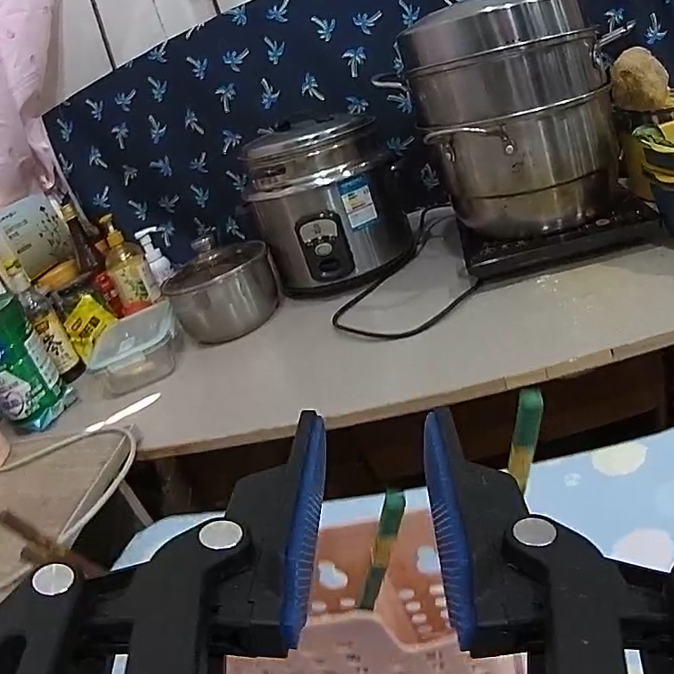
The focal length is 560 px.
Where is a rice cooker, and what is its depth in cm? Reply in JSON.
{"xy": [322, 193], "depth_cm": 81.3}
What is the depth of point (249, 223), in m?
1.182
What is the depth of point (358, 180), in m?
0.825
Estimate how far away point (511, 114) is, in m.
0.647
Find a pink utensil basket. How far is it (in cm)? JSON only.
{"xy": [386, 669], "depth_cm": 24.0}
